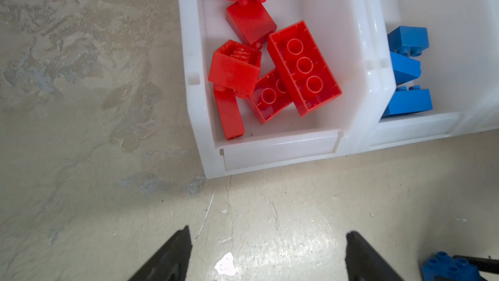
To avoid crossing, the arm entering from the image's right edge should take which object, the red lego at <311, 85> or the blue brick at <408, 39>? The blue brick.
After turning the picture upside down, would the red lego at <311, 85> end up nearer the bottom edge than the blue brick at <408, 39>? No.
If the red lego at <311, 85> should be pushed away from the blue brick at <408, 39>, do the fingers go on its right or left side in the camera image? Right.
